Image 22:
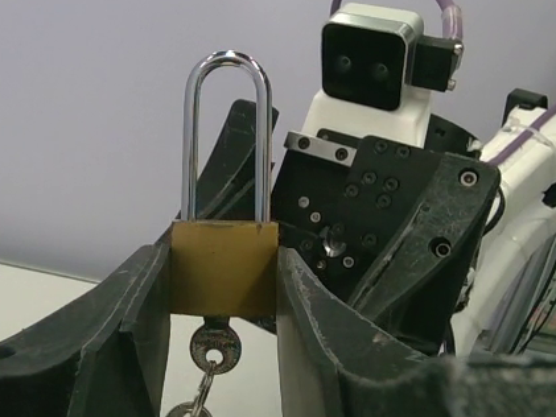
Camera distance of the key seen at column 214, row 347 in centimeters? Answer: The key seen at column 214, row 347 lies at roughly 15.0 cm from the camera.
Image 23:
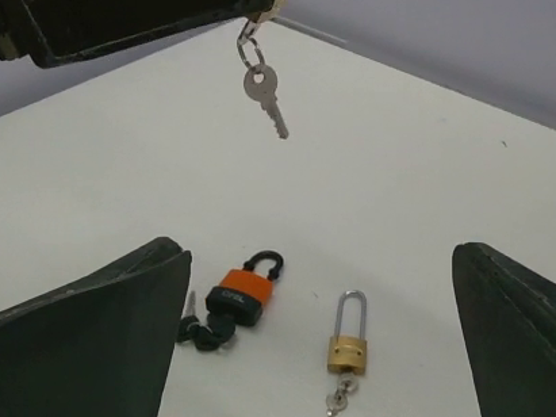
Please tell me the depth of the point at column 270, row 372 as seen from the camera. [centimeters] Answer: Judging by eye, the point at column 270, row 372 is 41.6 cm from the camera.
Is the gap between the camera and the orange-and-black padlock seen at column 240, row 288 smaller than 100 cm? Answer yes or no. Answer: yes
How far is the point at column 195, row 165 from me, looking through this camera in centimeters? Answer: The distance from the camera to the point at column 195, row 165 is 61.4 cm.
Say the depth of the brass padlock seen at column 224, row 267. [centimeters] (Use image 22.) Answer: Measured from the camera, the brass padlock seen at column 224, row 267 is 14.1 cm away.
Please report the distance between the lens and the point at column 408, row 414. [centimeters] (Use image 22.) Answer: The point at column 408, row 414 has a depth from the camera of 4.3 cm.
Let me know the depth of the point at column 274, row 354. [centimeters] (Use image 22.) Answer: From the lens, the point at column 274, row 354 is about 68.9 cm away.
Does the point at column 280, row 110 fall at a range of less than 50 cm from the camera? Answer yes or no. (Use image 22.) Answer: no
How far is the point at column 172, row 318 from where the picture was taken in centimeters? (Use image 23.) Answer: The image puts the point at column 172, row 318 at a depth of 14.3 cm.
